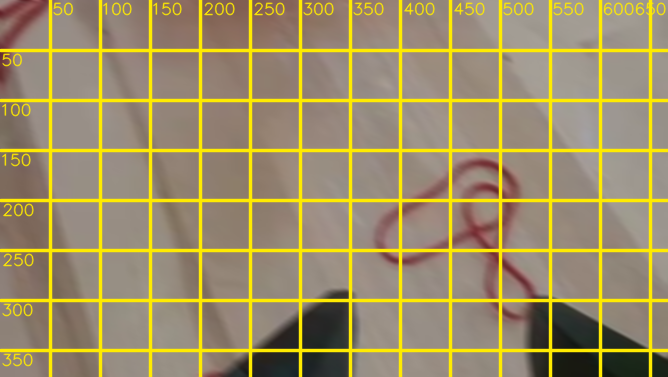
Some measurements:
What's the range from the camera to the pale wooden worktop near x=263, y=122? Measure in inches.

11 in

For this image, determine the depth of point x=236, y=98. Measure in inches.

12 in

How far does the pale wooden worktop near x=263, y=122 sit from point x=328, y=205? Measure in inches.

2 in

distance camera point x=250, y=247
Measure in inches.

10 in

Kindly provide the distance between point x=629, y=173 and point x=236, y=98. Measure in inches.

8 in

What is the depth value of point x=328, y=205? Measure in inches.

11 in

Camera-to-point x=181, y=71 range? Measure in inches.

12 in

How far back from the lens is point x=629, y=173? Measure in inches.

11 in

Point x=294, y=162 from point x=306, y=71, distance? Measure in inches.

2 in

